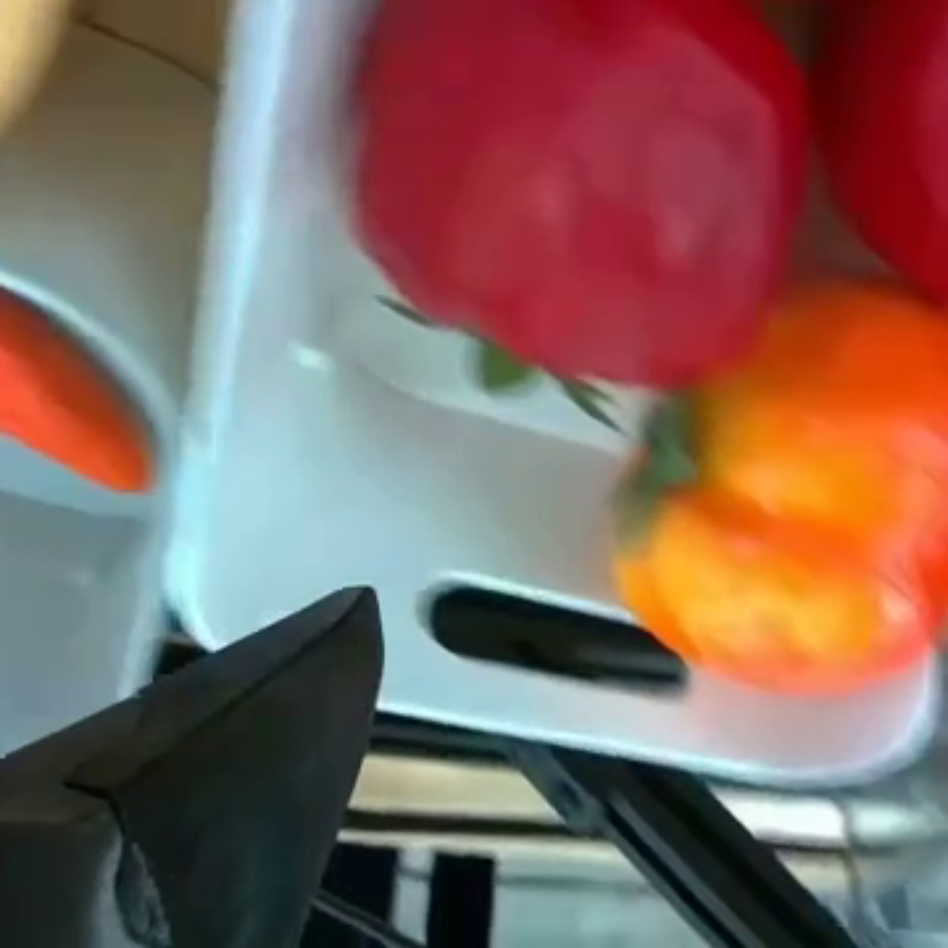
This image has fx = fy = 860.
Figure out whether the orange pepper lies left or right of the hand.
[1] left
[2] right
2
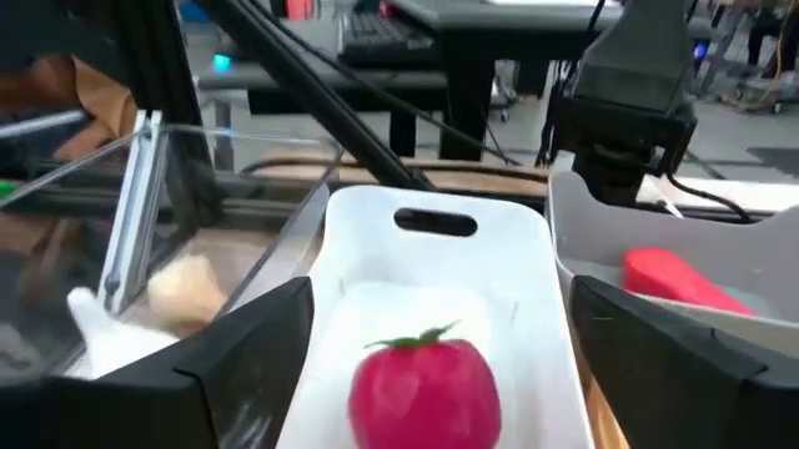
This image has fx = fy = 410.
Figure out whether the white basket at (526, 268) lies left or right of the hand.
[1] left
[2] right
2
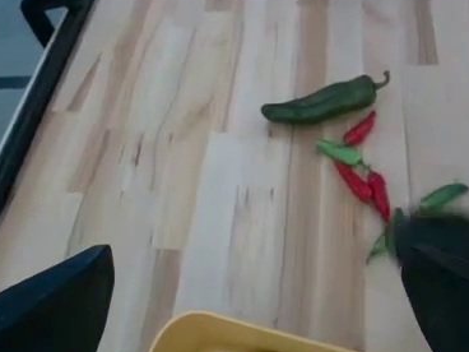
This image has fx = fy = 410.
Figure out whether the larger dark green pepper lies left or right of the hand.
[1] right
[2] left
1
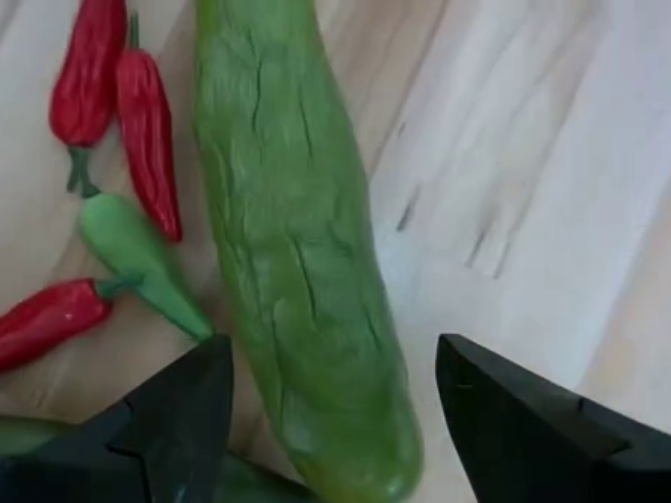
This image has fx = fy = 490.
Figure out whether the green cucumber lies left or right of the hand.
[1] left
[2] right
1
